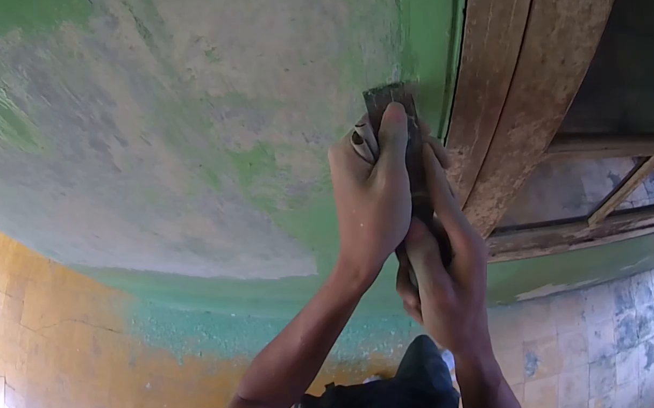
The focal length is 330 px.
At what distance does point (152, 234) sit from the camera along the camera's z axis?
0.559 meters

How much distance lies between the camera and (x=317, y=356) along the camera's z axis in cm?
31.0

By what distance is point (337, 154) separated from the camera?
236 millimetres

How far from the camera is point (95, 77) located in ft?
0.712

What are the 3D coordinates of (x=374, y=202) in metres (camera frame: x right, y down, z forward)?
(0.032, -0.001, 0.223)

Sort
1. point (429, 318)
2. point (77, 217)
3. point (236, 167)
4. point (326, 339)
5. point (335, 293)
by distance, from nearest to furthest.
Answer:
point (429, 318), point (335, 293), point (326, 339), point (236, 167), point (77, 217)

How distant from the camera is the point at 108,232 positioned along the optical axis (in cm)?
57.2

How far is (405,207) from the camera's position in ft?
0.762

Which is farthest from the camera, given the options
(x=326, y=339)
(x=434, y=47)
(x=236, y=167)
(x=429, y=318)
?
(x=236, y=167)

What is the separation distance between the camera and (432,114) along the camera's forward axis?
270mm

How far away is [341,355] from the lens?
1.384 metres

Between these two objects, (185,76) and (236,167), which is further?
(236,167)

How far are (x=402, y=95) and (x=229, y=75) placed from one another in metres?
0.134

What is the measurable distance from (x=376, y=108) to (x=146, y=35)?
182mm

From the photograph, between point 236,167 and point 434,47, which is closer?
point 434,47

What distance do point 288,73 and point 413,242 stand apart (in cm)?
15.6

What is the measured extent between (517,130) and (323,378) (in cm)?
135.8

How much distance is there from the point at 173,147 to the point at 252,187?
0.360ft

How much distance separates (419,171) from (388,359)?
1347mm

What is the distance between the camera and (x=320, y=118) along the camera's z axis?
0.915ft

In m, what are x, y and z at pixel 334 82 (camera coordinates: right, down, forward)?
(0.007, -0.092, 0.240)

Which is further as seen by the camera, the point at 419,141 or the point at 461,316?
the point at 419,141

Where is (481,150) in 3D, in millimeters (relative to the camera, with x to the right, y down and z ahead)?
(160, -53, 312)
